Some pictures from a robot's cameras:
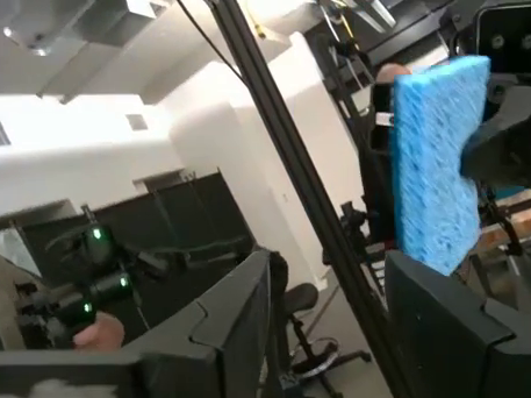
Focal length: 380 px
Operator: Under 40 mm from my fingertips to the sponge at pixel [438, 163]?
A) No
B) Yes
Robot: A)
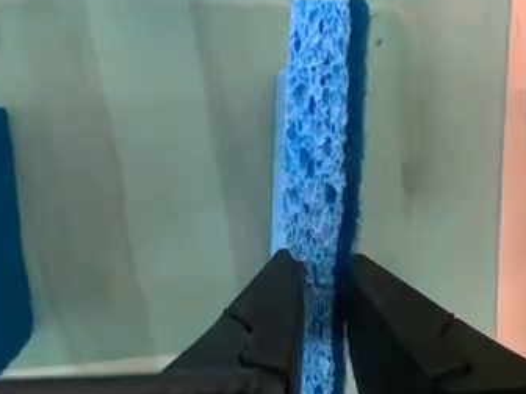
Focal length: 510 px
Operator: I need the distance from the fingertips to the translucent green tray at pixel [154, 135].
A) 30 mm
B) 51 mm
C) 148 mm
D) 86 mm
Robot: C)
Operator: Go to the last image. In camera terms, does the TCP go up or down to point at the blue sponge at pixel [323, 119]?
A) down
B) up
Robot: B)
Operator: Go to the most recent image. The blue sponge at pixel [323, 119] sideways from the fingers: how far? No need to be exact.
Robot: left: 2 mm
